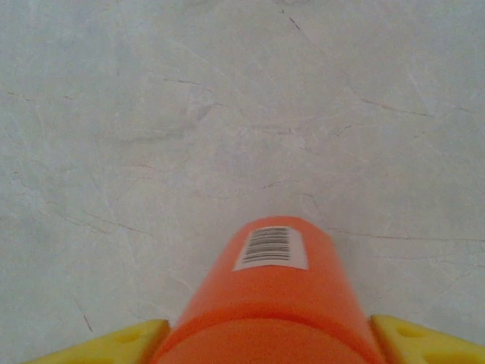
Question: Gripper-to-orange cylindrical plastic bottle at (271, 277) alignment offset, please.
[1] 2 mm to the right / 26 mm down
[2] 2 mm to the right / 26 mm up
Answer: [2]

